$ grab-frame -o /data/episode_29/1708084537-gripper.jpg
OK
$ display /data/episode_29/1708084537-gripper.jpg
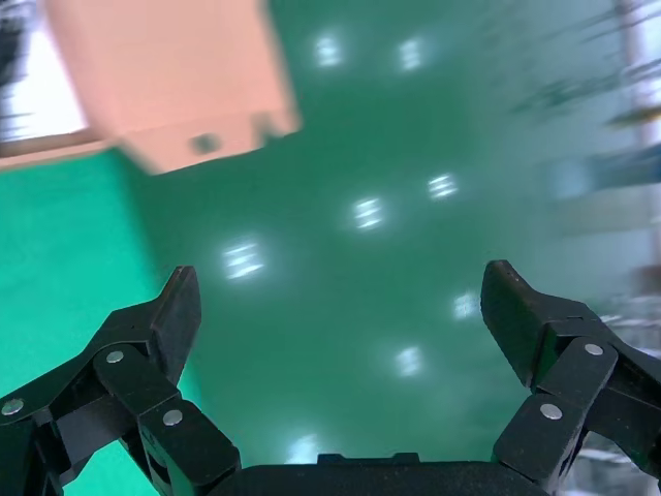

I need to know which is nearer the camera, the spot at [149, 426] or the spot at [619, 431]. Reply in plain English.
The spot at [149, 426] is closest.
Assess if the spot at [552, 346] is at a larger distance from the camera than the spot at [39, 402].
yes
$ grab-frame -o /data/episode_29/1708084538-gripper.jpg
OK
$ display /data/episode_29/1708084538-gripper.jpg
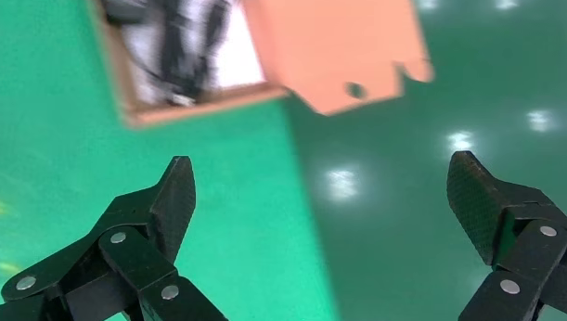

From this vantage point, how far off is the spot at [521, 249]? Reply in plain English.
It's roughly 91mm from the lens.
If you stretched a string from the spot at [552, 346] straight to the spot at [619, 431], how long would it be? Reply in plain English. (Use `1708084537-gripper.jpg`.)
22mm or so.
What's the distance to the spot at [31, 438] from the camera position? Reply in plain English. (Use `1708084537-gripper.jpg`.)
Its depth is about 77mm.
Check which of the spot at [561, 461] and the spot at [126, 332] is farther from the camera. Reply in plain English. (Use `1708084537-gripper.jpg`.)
Probably the spot at [126, 332].
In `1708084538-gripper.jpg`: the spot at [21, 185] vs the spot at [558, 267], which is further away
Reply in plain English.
The spot at [21, 185].
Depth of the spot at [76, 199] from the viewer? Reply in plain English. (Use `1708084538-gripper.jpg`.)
It's about 403mm away.
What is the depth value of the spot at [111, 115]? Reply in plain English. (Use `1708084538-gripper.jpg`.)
Around 422mm.
